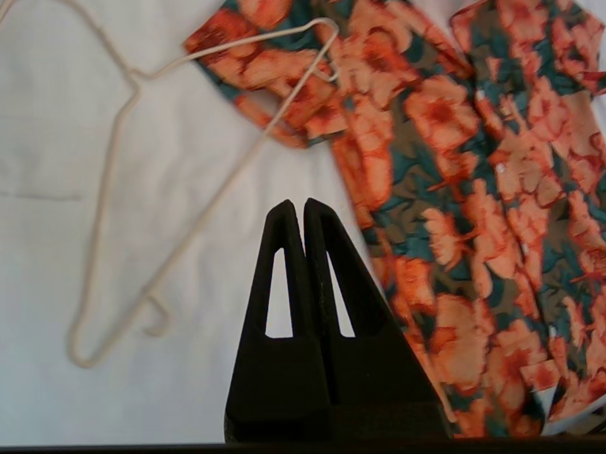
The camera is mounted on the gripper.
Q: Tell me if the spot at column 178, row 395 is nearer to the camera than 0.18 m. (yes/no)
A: No.
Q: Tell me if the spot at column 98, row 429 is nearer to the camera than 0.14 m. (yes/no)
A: No.
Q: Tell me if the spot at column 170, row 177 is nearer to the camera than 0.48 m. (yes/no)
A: Yes.
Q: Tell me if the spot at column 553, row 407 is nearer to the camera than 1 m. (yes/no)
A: Yes.
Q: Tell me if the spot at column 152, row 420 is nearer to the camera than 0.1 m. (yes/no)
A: No.
